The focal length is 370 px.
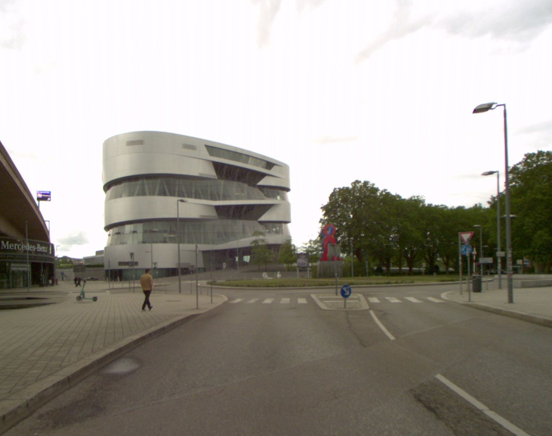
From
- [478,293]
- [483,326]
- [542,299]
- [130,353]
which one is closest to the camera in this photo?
[130,353]

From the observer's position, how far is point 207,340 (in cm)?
899

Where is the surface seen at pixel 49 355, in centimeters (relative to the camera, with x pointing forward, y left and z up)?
(616, 434, -259)

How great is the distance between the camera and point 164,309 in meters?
16.6

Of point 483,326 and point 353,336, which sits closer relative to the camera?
point 353,336

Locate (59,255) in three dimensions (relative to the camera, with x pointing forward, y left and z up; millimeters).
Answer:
(69395, 44722, -7455)

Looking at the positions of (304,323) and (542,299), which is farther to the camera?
(542,299)

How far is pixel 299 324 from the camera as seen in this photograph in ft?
34.5

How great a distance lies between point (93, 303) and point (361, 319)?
48.3 feet

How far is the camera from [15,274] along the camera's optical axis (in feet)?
179

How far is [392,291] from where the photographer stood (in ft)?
85.0

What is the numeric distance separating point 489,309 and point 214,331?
10.2 meters

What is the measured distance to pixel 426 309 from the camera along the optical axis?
1463 centimetres

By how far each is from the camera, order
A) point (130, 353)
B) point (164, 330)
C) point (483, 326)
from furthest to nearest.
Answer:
1. point (483, 326)
2. point (164, 330)
3. point (130, 353)

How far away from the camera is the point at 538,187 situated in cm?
6773

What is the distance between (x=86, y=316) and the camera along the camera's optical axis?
1272 centimetres

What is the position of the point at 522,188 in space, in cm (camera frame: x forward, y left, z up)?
(7034, -4000, 414)

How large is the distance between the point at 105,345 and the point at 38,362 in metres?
1.70

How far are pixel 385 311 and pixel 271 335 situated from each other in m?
6.76

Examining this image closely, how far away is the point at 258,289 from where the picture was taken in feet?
104

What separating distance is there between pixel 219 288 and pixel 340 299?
2325 cm

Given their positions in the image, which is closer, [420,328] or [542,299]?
[420,328]

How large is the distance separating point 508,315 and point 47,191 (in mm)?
61860
